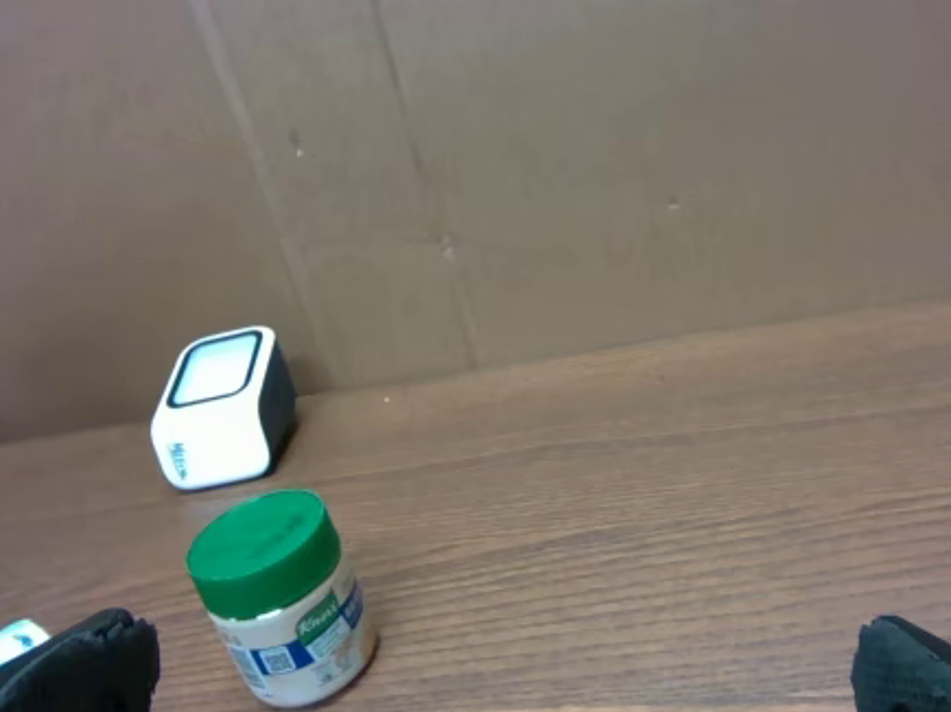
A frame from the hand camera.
* **remaining gripper advance to the green-lidded jar @ x=265, y=560:** 17.5 cm
* **left or right from the fingertips to the green-lidded jar @ x=265, y=560:** Left
